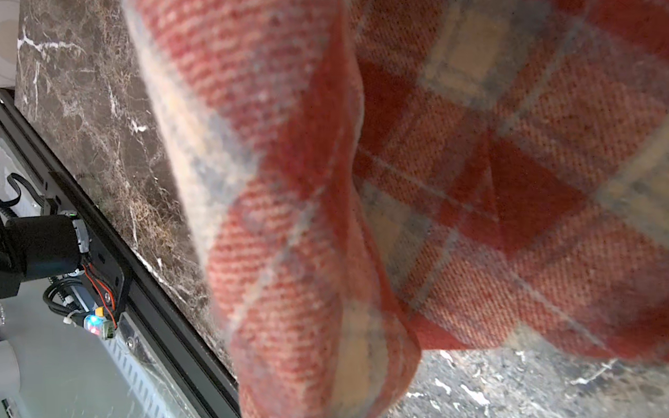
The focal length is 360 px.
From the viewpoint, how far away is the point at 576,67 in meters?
0.145

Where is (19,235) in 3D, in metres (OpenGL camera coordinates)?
(-0.308, -0.024, -0.314)

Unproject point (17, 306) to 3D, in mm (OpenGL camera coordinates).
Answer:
(-523, -151, -521)

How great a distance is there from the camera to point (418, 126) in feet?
0.564

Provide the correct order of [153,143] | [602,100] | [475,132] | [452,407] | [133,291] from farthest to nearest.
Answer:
[133,291] → [153,143] → [452,407] → [475,132] → [602,100]

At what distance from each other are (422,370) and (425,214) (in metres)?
0.082

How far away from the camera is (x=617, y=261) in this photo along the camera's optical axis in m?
0.143

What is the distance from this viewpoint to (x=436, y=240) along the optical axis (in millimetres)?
173

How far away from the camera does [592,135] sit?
0.472 feet

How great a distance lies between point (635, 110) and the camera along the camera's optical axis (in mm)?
137

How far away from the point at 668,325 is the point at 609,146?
6.4 cm

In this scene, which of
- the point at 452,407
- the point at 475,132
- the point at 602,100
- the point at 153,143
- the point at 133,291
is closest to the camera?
the point at 602,100

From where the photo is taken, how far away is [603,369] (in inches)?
6.08

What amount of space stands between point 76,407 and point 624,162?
601 millimetres

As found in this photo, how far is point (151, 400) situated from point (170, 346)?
0.071 m

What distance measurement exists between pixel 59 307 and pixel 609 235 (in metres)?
0.493

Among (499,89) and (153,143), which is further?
(153,143)

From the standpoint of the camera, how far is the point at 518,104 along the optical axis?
15.4cm

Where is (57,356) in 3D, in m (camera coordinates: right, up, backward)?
(-0.395, -0.196, -0.450)

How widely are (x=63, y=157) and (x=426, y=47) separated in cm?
43.6

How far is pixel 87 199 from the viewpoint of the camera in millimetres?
376

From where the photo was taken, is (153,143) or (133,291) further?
(133,291)

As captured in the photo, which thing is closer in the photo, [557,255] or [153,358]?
[557,255]
